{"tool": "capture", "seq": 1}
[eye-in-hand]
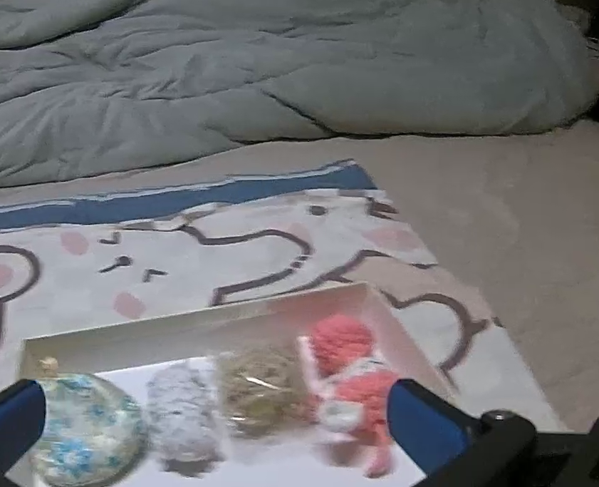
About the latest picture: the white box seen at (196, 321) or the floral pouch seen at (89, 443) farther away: The white box
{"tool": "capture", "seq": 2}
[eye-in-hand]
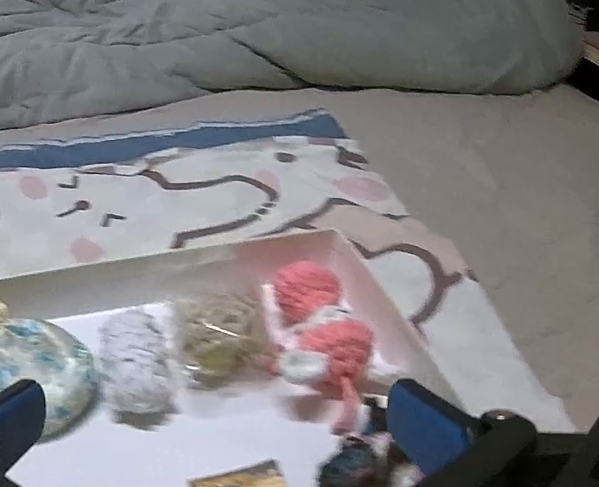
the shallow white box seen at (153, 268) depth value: 42.2cm
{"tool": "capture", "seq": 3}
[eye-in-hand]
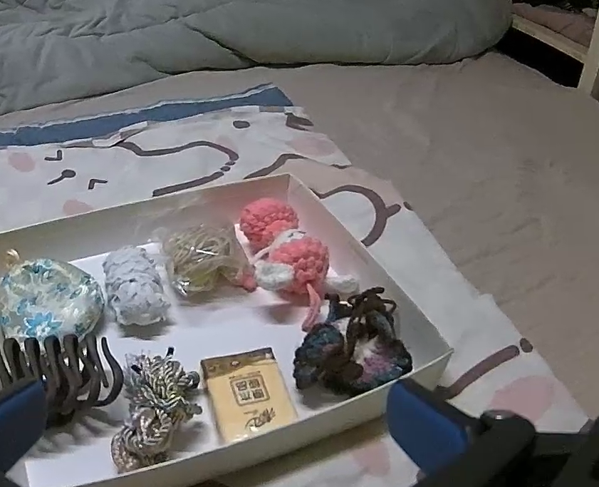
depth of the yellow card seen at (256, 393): 35.7cm
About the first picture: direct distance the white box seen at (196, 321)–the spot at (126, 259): 17.2cm
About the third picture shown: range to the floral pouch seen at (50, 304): 39.7cm
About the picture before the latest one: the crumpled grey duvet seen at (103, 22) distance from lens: 78.6cm
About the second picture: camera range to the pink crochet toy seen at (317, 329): 36.5cm
